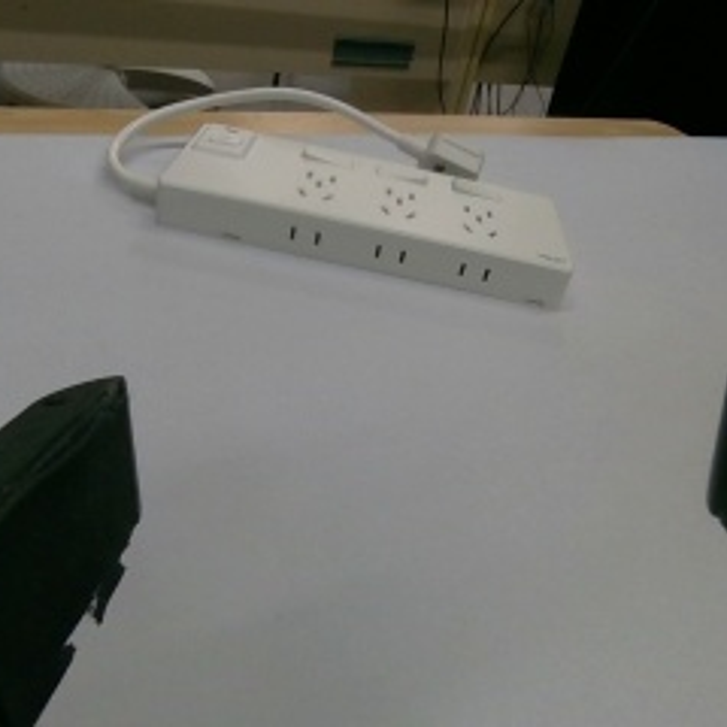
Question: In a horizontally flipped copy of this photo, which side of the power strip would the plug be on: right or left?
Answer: left

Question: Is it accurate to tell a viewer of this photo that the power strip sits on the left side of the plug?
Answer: yes

